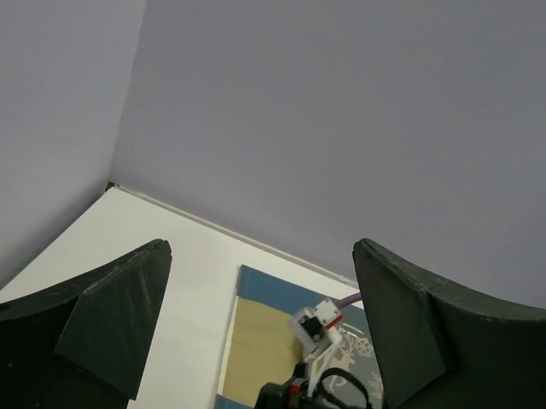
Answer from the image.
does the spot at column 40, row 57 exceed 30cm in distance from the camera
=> Yes.
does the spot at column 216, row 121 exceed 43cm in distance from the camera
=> Yes.
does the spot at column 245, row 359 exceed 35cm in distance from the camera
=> Yes.
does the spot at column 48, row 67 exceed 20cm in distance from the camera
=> Yes.
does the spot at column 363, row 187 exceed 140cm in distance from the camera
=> No.
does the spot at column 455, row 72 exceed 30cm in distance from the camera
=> Yes.
